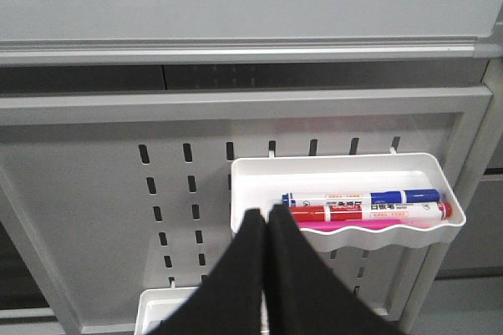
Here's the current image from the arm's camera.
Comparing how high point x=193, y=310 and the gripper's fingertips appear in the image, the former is lower.
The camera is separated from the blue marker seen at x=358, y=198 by 368 mm.
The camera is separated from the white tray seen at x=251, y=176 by 385 mm.
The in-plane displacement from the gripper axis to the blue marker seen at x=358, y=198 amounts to 82 mm to the right and 120 mm down.
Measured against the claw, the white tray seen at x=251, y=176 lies left.
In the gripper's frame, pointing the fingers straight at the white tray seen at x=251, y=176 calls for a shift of 15 mm to the left and 109 mm down.
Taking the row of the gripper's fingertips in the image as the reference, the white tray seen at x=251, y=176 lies above it.
